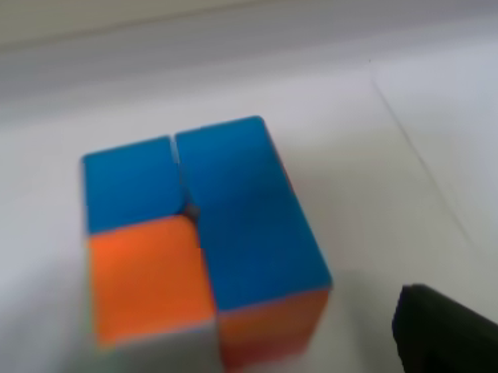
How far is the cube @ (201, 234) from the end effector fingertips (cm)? about 1.2 centimeters
